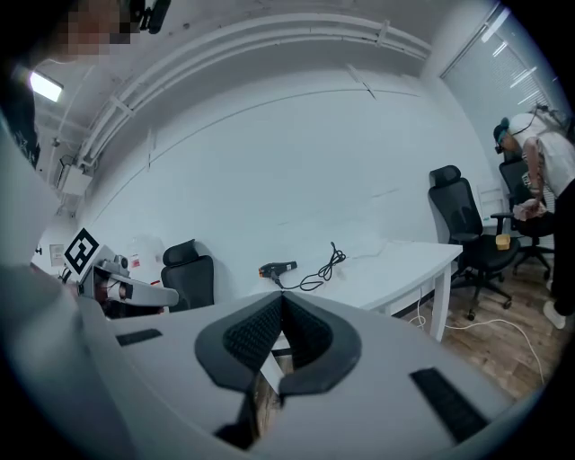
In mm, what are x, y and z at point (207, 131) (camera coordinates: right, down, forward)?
(-744, -896, 1008)

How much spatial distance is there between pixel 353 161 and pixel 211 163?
1142mm

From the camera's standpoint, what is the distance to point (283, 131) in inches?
37.76

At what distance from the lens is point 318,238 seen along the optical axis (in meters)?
0.926

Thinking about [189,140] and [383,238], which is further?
[189,140]

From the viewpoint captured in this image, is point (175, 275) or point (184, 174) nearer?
point (175, 275)

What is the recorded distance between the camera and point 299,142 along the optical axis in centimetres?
94.9

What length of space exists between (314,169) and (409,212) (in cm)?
85.3

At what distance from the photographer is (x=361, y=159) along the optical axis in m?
0.914

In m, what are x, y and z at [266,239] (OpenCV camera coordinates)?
(-0.143, 0.087, 0.950)

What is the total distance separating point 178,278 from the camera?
84.5 cm

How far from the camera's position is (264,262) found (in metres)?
0.948

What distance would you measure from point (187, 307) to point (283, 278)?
773 mm

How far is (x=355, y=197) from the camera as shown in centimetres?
91.4

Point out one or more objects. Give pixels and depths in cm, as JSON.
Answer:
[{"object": "dryer", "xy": [277, 269], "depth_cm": 79.7}]

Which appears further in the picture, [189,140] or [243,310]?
[189,140]

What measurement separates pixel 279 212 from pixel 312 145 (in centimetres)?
58.2

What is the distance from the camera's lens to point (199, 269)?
34.22 inches
